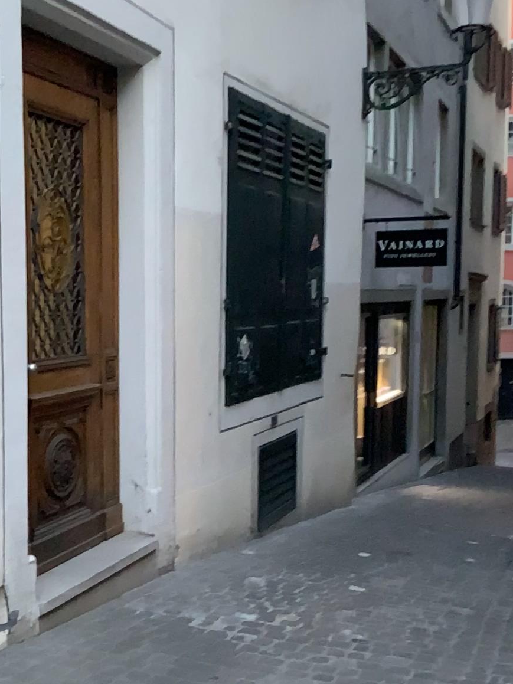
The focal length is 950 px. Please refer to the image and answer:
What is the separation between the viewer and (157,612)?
4464 millimetres

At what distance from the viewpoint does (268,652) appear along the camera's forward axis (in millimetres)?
3977

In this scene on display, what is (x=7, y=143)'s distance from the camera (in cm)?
368

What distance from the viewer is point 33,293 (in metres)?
4.35

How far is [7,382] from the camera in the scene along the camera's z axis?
12.2 feet

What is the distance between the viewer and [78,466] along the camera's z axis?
4.78 meters

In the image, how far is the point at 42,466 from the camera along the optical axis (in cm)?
443

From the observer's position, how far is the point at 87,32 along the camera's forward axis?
4438 mm

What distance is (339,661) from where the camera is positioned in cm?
392
